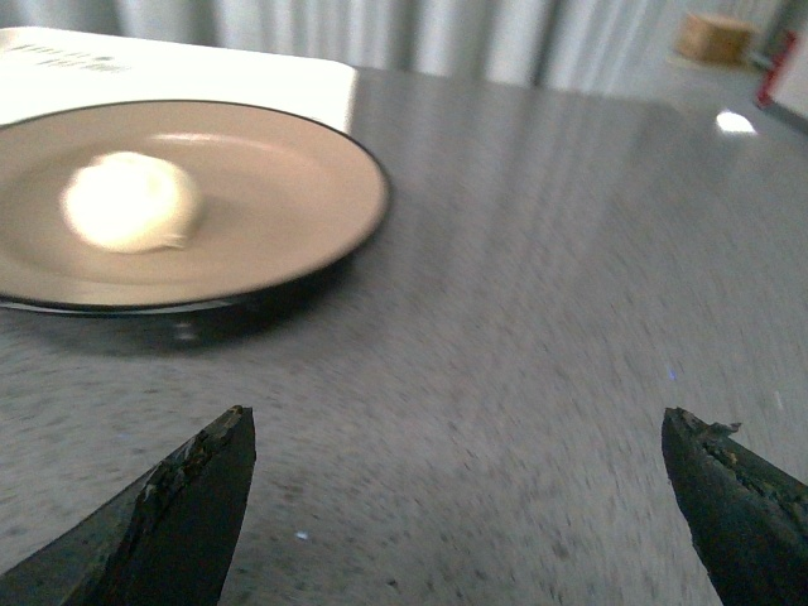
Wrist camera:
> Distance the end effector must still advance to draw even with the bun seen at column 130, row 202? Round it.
approximately 14 centimetres
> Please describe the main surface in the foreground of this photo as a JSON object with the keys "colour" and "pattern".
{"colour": "grey", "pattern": "speckled"}
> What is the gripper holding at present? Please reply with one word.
Nothing
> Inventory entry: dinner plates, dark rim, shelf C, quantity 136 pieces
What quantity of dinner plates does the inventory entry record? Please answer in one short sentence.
The entry records 136 pieces.
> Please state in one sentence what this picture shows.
The picture shows a brown plate with a dark rim bearing a pale, rounded item on a speckled grey surface, with two dark gripper fingers in the foreground.
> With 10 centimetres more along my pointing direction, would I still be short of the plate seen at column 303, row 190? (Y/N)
Y
